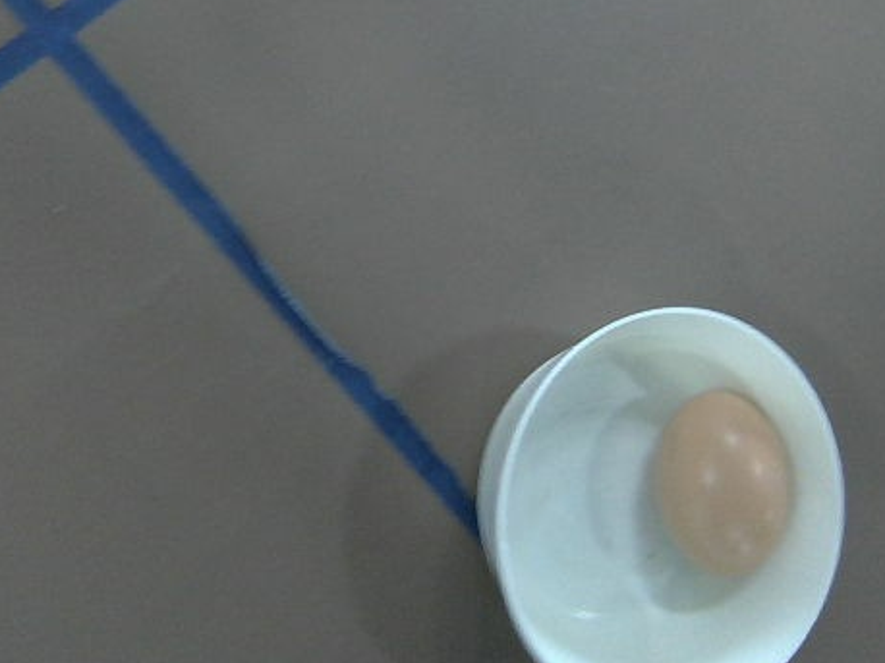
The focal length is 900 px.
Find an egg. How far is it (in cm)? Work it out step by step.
Pixel: (721, 457)
Opposite edges: (723, 391), (723, 575)
Size in pixels = 575 − 391 = 184 px
Physical size ≈ 6.2 cm
Depth = focal length × physical size ÷ size in pixels = 900 × 6.2 ÷ 184 = 30.3 cm
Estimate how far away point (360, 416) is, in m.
0.296
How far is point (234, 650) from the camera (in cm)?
27.8
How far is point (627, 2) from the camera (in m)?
0.345
